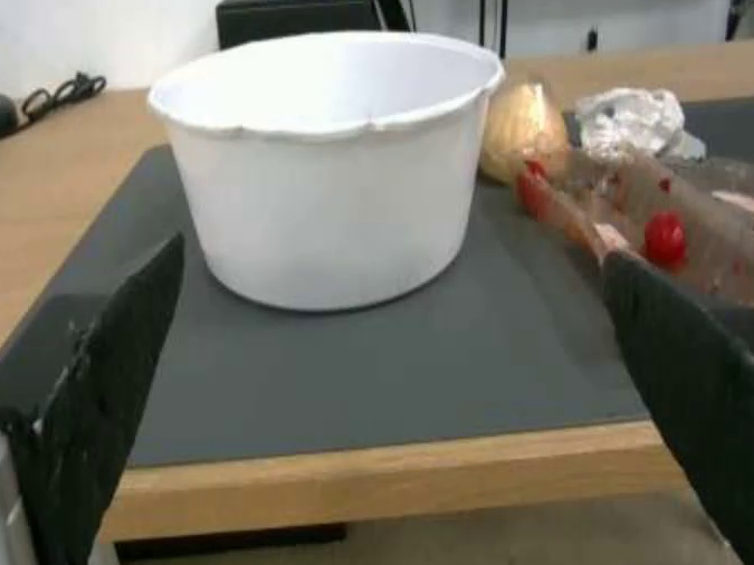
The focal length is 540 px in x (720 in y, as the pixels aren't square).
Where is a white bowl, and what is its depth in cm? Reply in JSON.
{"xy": [325, 147], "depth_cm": 26.8}
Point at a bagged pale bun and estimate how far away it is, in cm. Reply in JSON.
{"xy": [526, 125], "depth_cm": 43.0}
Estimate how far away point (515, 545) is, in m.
1.152
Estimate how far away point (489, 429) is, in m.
0.248
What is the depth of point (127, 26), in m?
0.795
